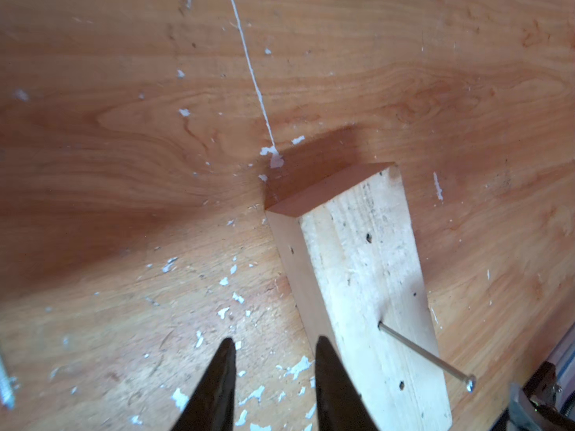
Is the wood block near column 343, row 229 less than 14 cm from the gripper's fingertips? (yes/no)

Yes

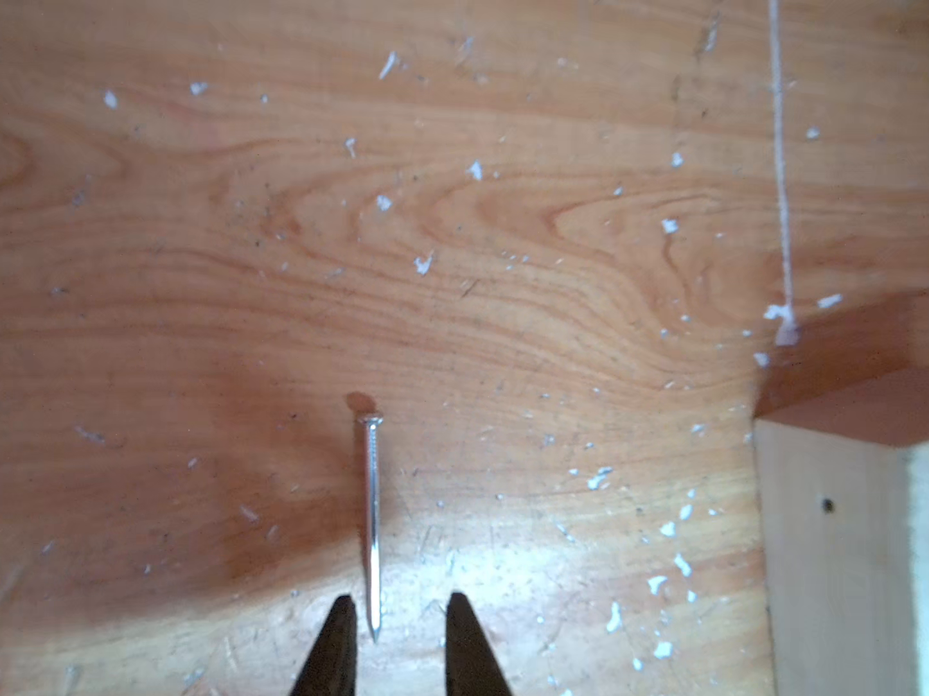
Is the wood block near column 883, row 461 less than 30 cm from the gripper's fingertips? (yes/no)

Yes

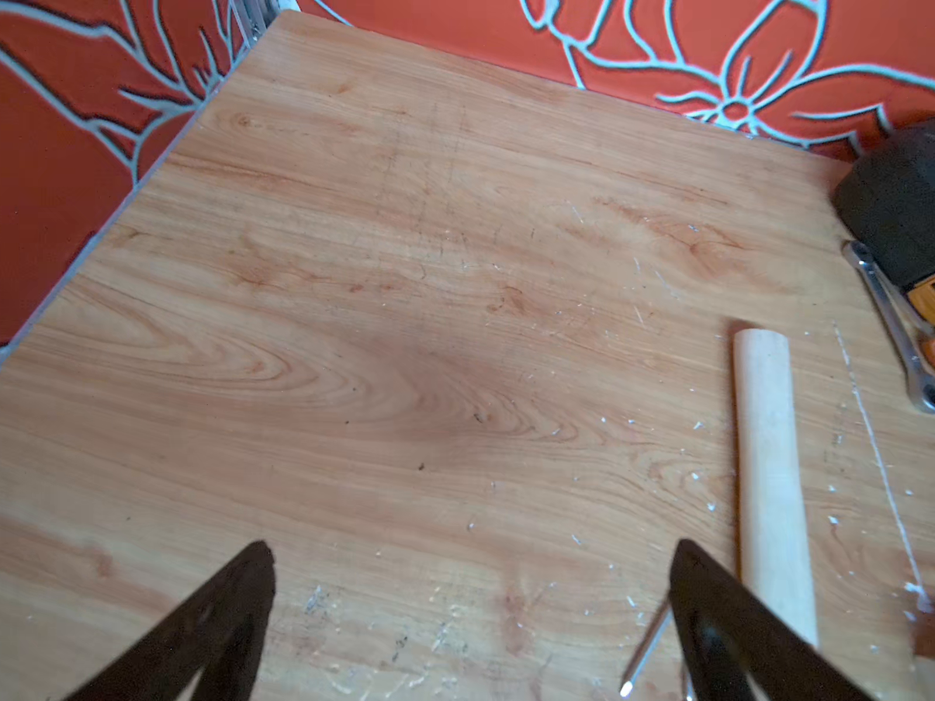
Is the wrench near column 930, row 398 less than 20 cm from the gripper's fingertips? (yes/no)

No

